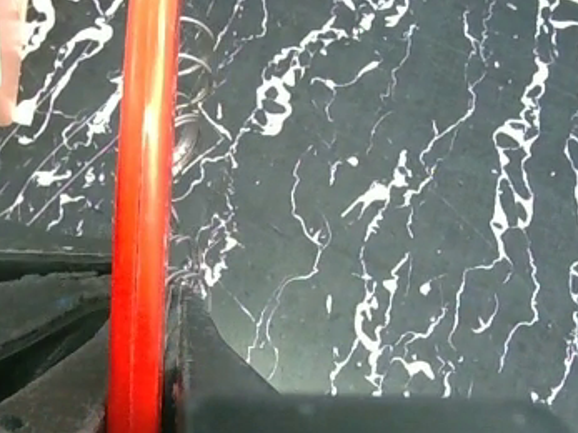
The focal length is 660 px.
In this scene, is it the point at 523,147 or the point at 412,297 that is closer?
the point at 412,297

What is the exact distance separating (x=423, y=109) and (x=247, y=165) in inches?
5.02

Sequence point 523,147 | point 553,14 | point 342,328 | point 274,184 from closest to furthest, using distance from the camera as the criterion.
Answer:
point 342,328
point 274,184
point 523,147
point 553,14

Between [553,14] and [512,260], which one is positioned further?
[553,14]

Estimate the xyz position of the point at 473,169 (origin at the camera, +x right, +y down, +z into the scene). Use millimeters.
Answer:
(117, -30, 442)

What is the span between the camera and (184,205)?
394 millimetres

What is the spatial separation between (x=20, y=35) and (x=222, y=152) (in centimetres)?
15.4

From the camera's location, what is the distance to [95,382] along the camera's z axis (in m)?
0.088

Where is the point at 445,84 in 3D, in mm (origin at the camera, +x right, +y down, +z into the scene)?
(104, -89, 463)

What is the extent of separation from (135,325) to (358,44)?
41.3 centimetres

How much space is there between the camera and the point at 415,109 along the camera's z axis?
1.481ft

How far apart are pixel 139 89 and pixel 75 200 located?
12.47 inches

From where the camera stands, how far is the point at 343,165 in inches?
16.75

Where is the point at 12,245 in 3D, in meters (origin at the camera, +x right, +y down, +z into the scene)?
(-0.055, 0.006, 0.125)

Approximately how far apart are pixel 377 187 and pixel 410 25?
0.131 meters

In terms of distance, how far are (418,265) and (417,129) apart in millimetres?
94

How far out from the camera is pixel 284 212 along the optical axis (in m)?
0.406

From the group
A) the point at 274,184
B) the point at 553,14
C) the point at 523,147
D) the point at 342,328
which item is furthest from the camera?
the point at 553,14

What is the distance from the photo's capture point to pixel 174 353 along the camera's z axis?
0.101m

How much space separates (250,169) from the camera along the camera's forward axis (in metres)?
0.412

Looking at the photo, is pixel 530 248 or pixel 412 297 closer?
pixel 412 297

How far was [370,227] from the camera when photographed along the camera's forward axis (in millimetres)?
413

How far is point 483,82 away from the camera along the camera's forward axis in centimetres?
47.0
